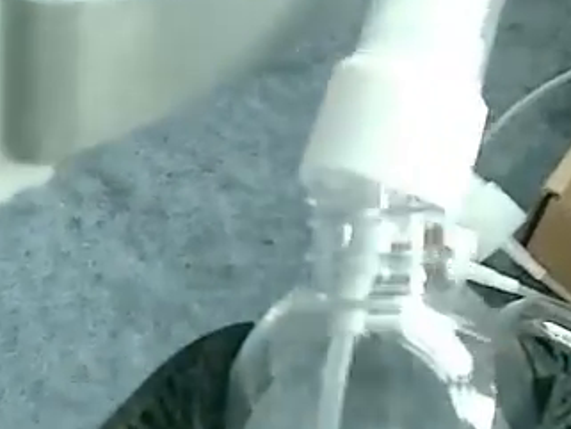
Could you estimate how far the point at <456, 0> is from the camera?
roughly 10 cm
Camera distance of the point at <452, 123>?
roughly 10 cm
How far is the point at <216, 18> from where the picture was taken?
roughly 10 cm
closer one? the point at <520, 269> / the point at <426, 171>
the point at <426, 171>
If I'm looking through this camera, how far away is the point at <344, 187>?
roughly 10 cm
